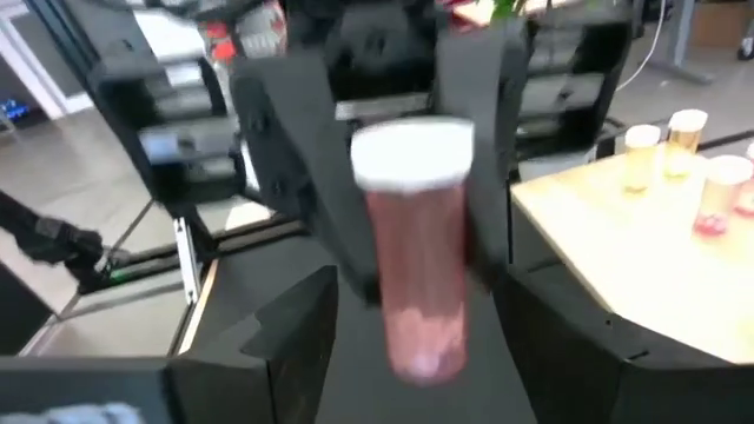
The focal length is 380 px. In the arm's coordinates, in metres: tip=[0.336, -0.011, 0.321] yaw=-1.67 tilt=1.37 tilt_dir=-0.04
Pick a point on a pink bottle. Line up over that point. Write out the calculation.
Pink bottle: pixel (412, 153)
Where the gripper would land: (415, 279)
Offset right in the picture: about 0.007 m
Offset up in the picture: about -0.004 m
Picture right, in the arm's axes = (cos(yaw), sin(yaw)) = (cos(-1.67), sin(-1.67)) = (-0.099, -0.995)
Picture up, in the arm's axes = (-sin(yaw), cos(yaw)) = (0.995, -0.099)
Move = offset right * picture right + offset up * picture up = 0.007 * (-0.099, -0.995) + (-0.004) * (0.995, -0.099) = (-0.005, -0.007) m
New position = tip + move = (0.336, -0.011) + (-0.005, -0.007) = (0.331, -0.018) m
Distance to move = sqrt((-0.005)^2 + (-0.007)^2) = 0.009 m
Lined up already (within 0.02 m)? 0.009 < 0.02, so yes
